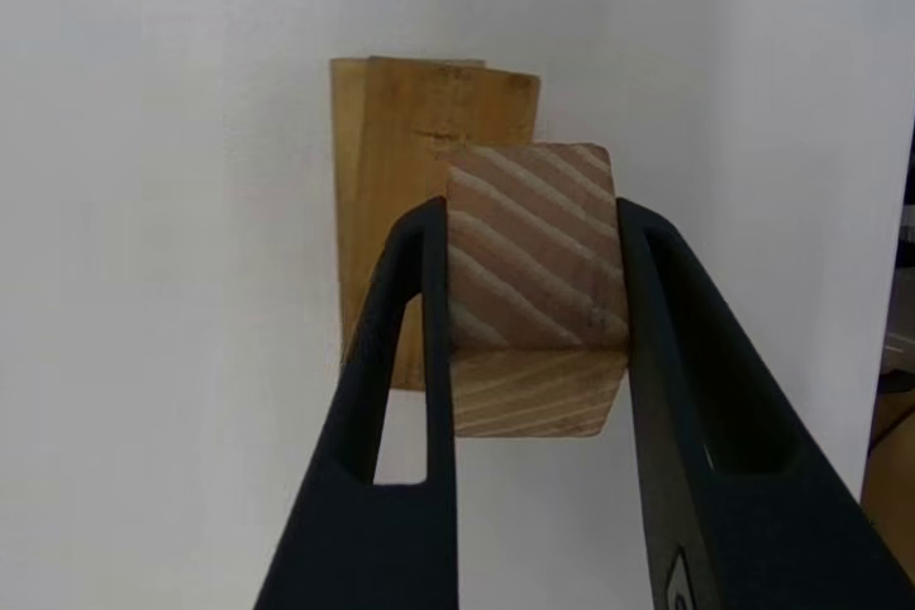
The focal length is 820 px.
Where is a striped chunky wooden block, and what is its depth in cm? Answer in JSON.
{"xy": [533, 284], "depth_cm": 11.2}
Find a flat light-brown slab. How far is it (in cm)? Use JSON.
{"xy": [398, 175], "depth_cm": 14.8}
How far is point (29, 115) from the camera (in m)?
0.169
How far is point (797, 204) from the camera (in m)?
0.193
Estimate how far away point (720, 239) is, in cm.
19.3
